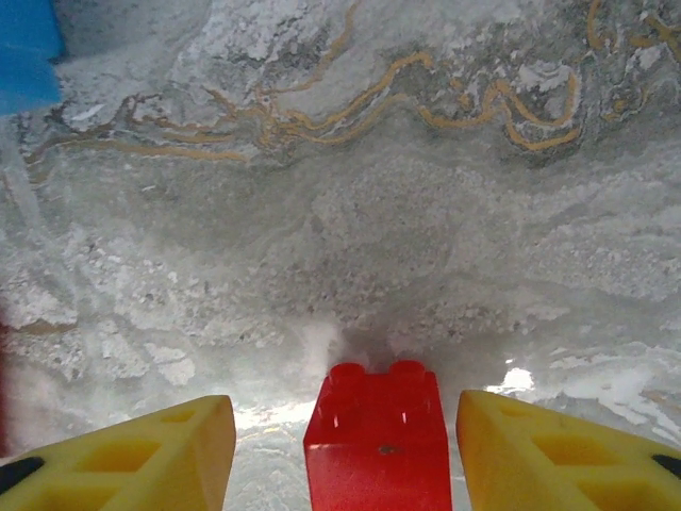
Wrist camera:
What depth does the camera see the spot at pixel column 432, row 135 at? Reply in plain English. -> Along the camera's viewing axis, the spot at pixel column 432, row 135 is 0.104 meters out.
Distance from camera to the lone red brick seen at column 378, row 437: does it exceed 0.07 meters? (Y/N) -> Y
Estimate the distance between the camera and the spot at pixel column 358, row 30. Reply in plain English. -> The camera sees the spot at pixel column 358, row 30 at a depth of 0.101 meters.
